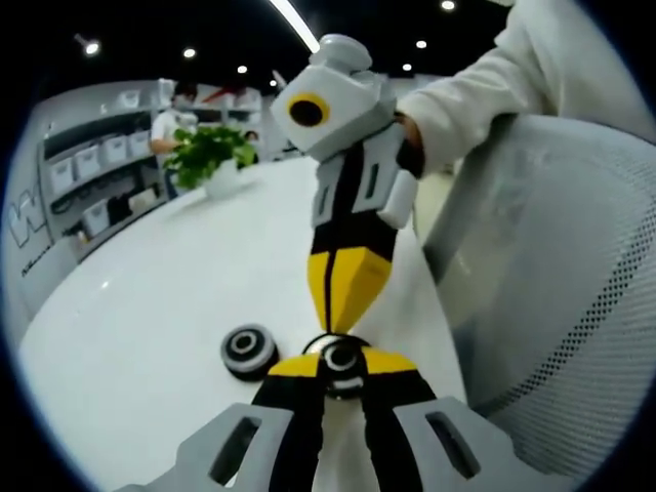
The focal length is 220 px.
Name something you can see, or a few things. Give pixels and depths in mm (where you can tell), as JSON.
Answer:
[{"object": "potted plant", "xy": [209, 157], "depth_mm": 599}, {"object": "small metal wheel", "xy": [342, 356], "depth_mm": 121}, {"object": "grey mesh chair", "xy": [560, 298]}]

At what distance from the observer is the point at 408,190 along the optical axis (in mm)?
113

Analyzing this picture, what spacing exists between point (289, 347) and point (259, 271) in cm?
12.3

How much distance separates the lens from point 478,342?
0.464 ft

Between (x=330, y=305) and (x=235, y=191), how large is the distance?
0.79m

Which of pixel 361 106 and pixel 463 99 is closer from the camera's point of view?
pixel 361 106

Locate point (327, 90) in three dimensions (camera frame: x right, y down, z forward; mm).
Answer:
(-4, -97, 105)

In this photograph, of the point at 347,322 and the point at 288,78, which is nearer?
the point at 347,322

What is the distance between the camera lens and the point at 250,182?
2.874 feet

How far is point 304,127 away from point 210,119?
380.8 cm

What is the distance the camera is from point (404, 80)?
12.335 feet

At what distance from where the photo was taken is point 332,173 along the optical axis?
0.518 ft

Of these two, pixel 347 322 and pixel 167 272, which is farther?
pixel 167 272

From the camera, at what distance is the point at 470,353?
0.471 ft

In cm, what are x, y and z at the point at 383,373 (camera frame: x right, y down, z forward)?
(2.1, 5.2, 8.0)

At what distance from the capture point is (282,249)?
0.962 ft

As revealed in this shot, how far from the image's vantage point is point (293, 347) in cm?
15.2

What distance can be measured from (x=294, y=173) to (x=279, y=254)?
703 mm
